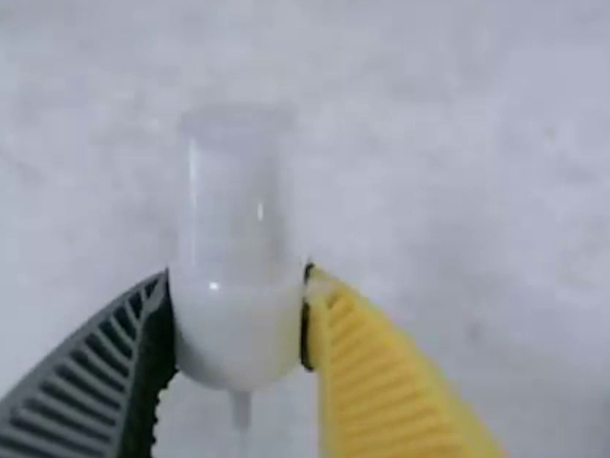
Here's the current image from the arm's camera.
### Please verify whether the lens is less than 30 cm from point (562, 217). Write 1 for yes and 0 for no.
1

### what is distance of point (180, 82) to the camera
The distance from the camera to point (180, 82) comes out to 17.8 cm.

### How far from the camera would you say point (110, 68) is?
The distance between the lens and point (110, 68) is 17.9 cm.

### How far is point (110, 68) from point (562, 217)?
distance from point (110, 68) to point (562, 217) is roughly 12.8 cm

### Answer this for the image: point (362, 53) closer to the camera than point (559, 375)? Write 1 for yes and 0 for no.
1

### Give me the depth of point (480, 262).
Measured from the camera, point (480, 262) is 18.6 cm away.

